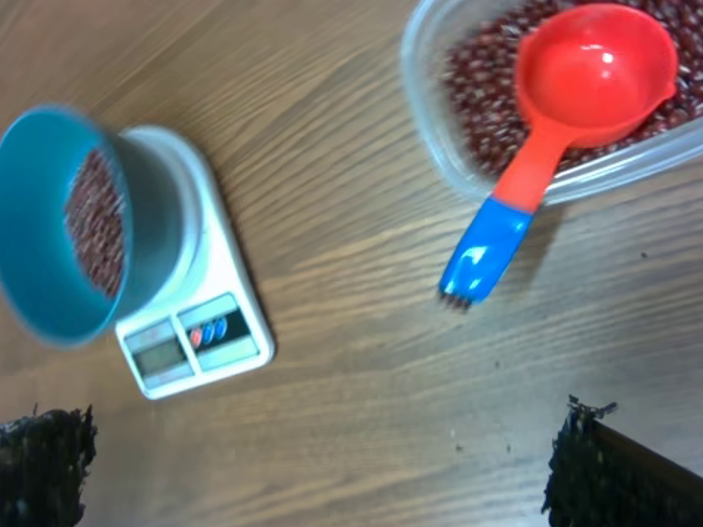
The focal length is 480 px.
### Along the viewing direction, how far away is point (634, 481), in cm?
About 7.6 cm

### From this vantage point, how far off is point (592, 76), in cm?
About 23.7 cm

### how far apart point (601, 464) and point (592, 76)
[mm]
About 211 mm

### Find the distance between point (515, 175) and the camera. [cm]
About 21.7 cm

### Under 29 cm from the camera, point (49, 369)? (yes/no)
No

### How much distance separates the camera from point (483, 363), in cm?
About 31.0 cm

